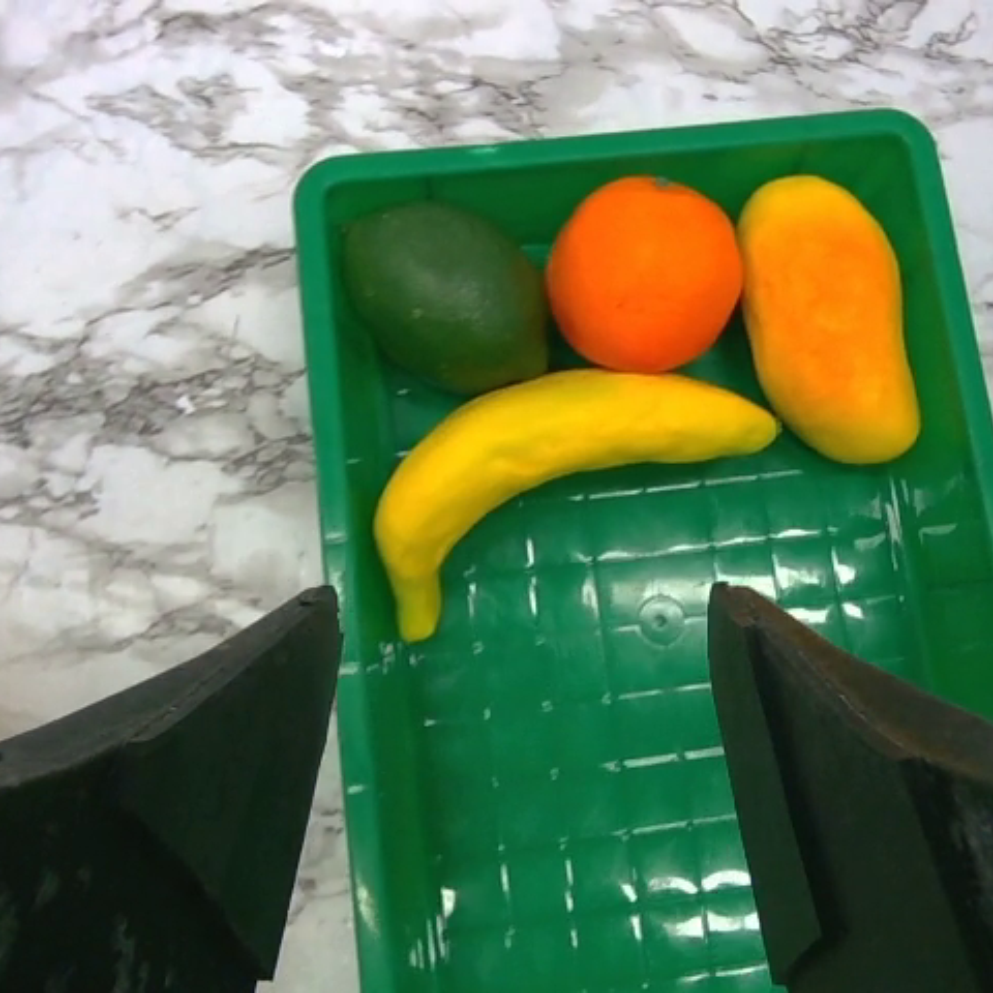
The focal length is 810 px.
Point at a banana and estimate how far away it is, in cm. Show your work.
Pixel: (555, 425)
Edge pixels: (381, 557), (693, 381)
Span in the image = sqrt((693 - 381)^2 + (557 - 381)^2) = 358 px
True span ≈ 12.8 cm
Depth = focal length * true span / span in the image = 810 * 12.8 / 358 = 29.0 cm
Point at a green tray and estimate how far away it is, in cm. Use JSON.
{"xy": [545, 843], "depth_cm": 32.1}
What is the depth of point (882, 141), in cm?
31.6
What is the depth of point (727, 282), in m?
0.302
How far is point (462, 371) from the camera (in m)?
0.305
